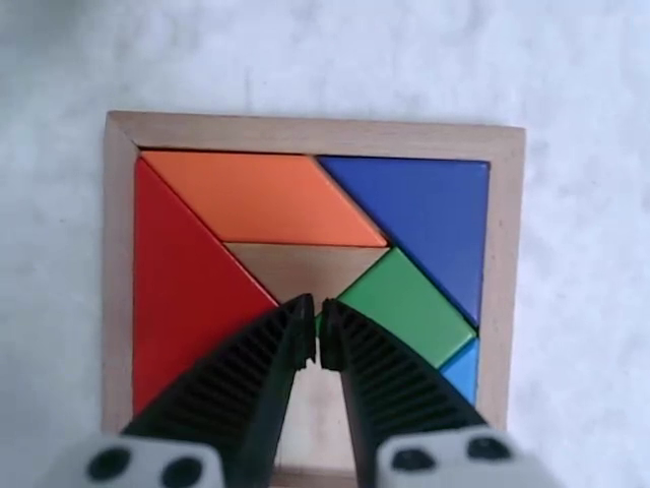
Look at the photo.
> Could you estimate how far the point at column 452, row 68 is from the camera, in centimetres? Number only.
13.4
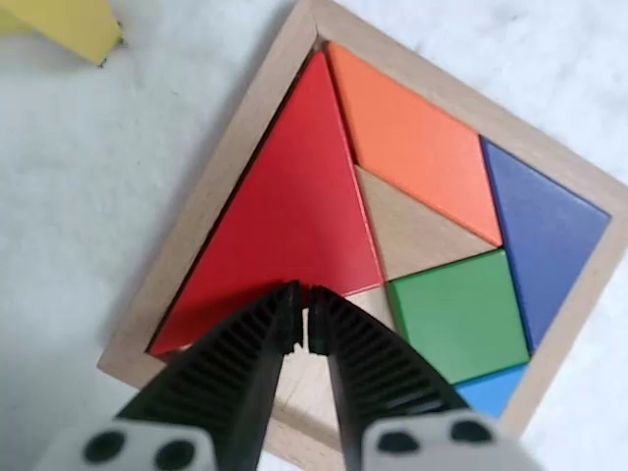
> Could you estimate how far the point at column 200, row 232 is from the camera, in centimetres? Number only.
12.5
